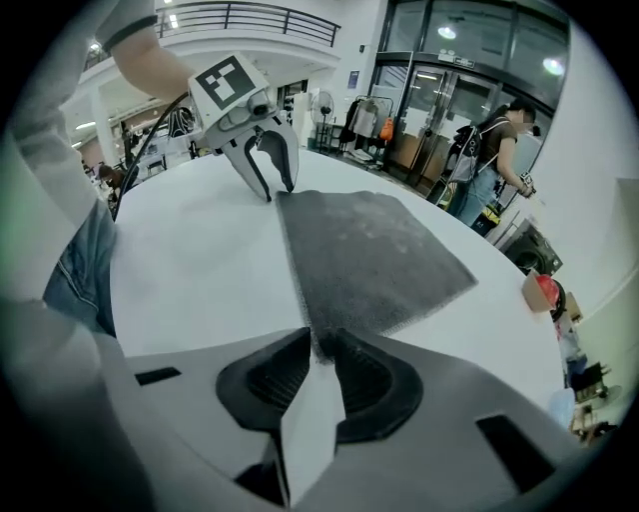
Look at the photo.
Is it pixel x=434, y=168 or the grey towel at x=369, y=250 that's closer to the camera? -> The grey towel at x=369, y=250, I think.
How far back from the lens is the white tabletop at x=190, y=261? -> The camera is 14.3 cm from the white tabletop at x=190, y=261.
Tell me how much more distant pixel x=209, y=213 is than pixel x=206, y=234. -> Around 2.8 cm, I think.
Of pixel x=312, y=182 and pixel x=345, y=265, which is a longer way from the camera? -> That's pixel x=312, y=182.
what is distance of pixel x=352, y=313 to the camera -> 14.0 cm from the camera.
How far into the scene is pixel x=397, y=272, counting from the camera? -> It's 17.0 cm away.
